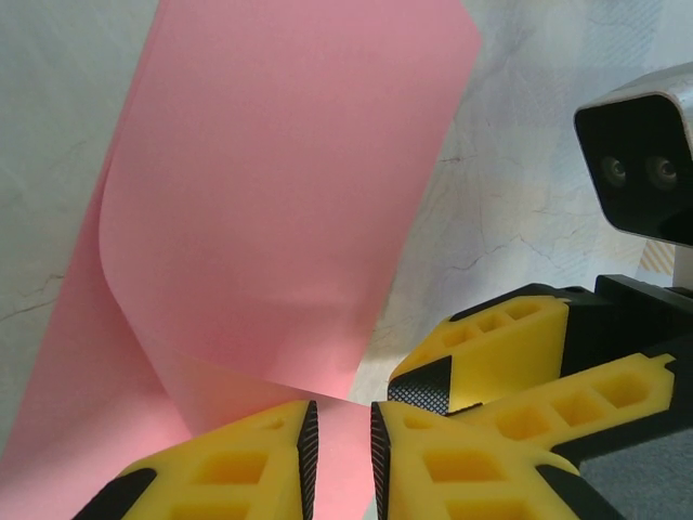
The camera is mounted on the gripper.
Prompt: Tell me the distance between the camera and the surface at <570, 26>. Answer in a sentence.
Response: Relative to the camera, the surface at <570, 26> sits at a depth of 197 millimetres.

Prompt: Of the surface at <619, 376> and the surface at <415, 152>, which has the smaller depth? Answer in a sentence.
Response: From the camera's viewpoint, the closer of the surface at <619, 376> and the surface at <415, 152> is the surface at <619, 376>.

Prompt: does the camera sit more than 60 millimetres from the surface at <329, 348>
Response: yes

